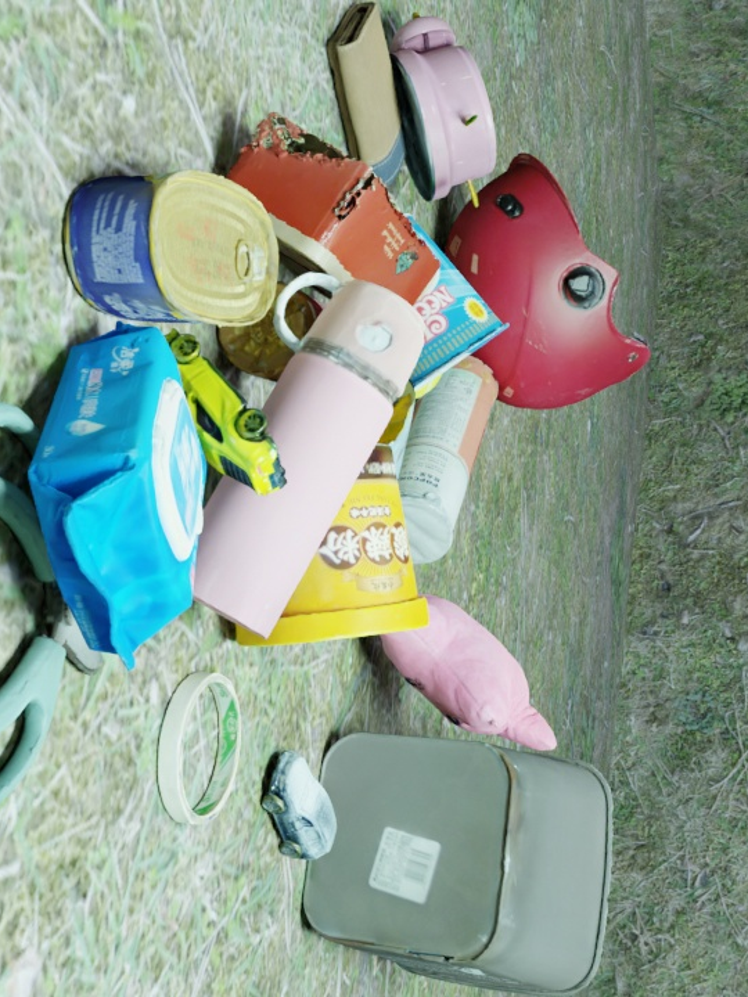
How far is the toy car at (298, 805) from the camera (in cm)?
86.5
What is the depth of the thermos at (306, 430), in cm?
69.8
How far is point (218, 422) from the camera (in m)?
0.637
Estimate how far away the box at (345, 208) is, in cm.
78.2
